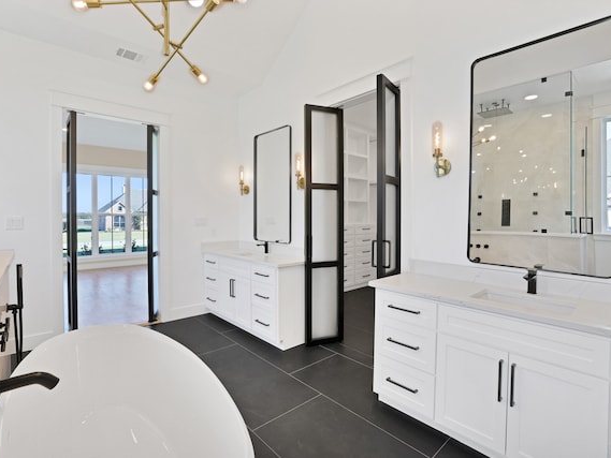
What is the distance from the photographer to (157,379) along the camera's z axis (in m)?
1.74

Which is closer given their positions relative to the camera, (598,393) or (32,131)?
(598,393)

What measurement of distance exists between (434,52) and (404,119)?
51 centimetres

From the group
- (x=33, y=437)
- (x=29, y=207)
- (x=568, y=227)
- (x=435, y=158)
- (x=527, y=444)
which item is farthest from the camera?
(x=29, y=207)

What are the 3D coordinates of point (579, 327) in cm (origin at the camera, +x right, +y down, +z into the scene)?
(119, 43, 142)

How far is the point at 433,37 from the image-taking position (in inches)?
96.0

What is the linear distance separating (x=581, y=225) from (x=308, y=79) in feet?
9.13

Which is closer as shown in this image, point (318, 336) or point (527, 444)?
point (527, 444)

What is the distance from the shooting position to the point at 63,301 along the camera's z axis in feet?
10.5

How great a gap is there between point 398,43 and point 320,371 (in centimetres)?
282

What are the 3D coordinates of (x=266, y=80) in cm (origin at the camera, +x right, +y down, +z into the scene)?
(-50, -189, 403)

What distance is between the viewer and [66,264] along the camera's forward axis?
3431 millimetres

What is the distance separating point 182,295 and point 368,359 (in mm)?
2441

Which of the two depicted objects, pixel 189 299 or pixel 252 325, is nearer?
pixel 252 325

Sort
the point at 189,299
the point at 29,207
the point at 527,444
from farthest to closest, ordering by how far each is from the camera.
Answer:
1. the point at 189,299
2. the point at 29,207
3. the point at 527,444

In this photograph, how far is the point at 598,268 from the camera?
1.80 m

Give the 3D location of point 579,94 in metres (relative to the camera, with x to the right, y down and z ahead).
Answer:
(1.56, -0.77, 1.87)

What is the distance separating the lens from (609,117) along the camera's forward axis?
5.83 feet

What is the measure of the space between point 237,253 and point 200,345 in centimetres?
118

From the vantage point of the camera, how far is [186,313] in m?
4.01

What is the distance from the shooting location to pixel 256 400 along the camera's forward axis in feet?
7.34

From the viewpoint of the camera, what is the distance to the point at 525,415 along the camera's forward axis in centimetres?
156

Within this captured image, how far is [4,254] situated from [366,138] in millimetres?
5191
